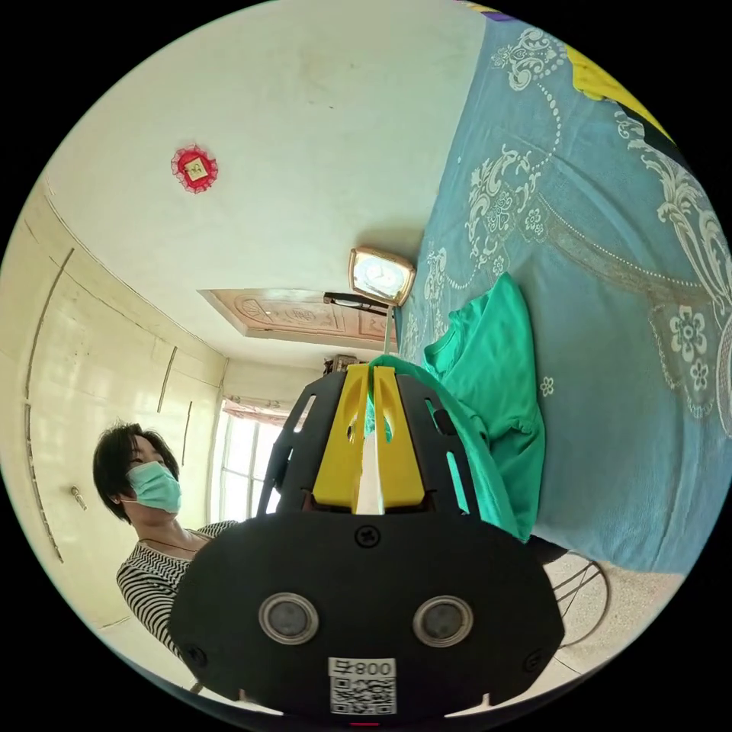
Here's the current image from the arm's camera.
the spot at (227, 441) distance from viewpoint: 3.9 m.
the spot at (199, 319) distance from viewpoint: 2.4 m.
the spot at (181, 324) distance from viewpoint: 2.6 m.
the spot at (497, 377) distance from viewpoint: 0.3 m.
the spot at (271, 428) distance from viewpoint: 4.0 m.
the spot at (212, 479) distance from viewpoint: 3.5 m.
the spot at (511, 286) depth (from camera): 0.3 m.
